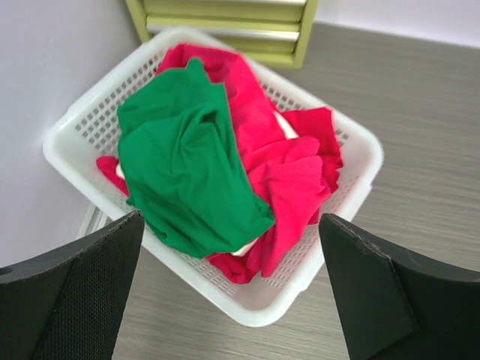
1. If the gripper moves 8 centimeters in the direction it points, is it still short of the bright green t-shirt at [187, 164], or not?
yes
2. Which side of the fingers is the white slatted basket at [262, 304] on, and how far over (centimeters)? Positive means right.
2.6
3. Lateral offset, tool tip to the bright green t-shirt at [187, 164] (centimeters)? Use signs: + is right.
-5.2
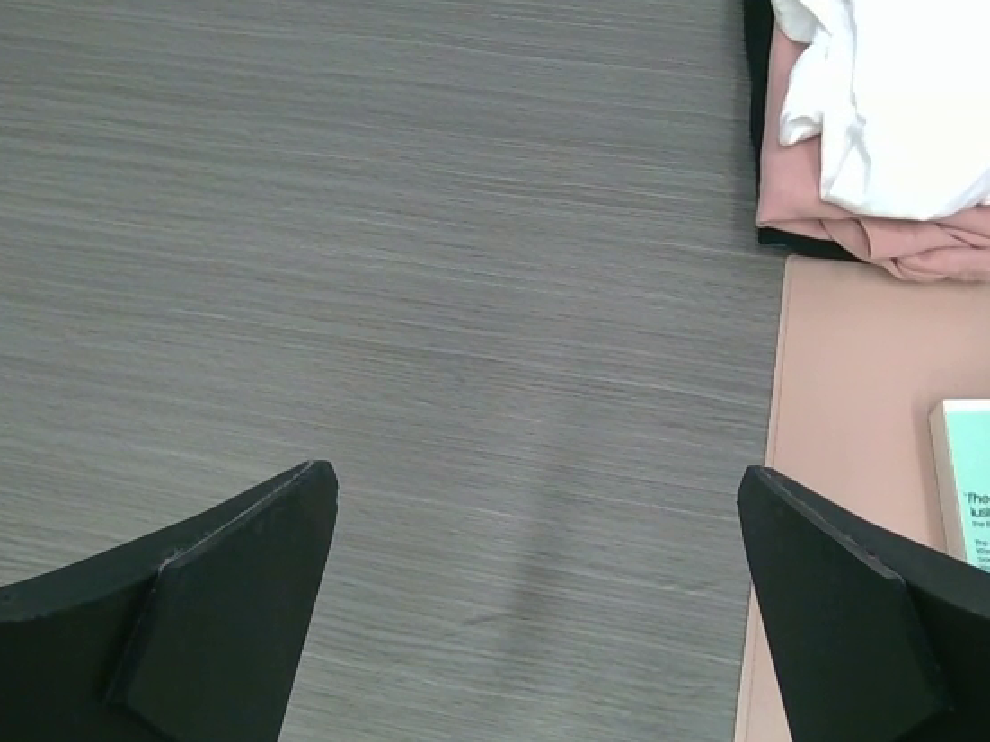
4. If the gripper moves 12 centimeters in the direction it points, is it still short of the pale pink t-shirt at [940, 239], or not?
yes
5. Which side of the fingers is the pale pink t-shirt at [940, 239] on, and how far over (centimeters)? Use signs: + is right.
20.4
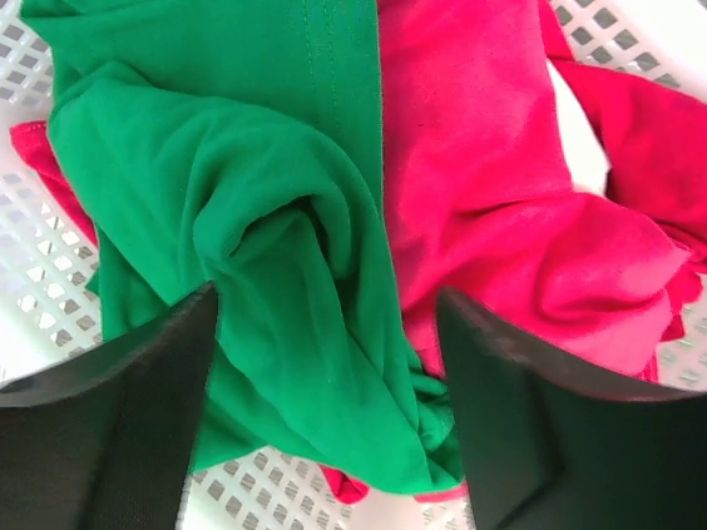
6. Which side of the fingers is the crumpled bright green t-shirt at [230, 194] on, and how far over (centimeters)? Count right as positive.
-2.4
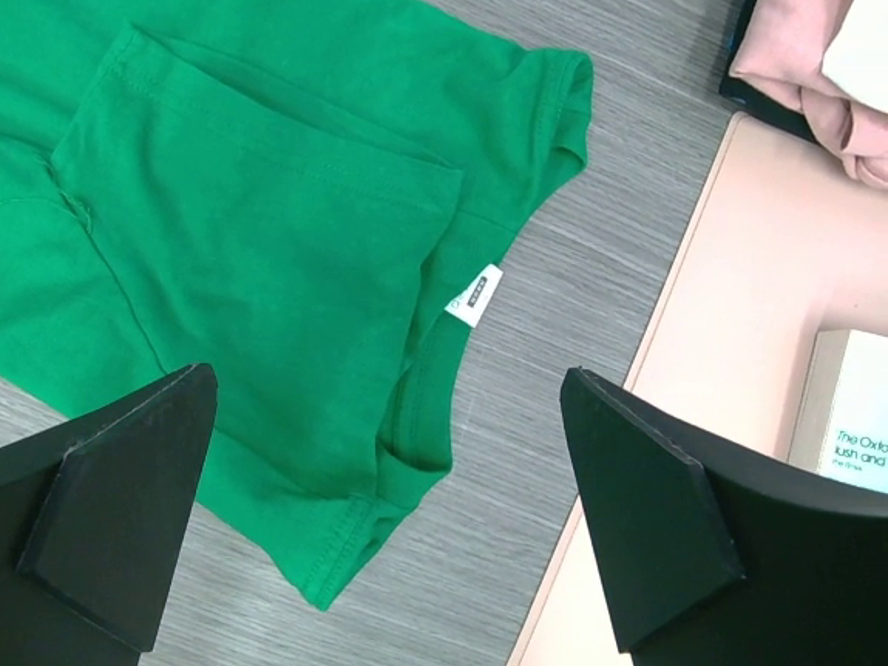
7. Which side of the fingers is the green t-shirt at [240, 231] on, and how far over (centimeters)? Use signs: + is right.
-6.7
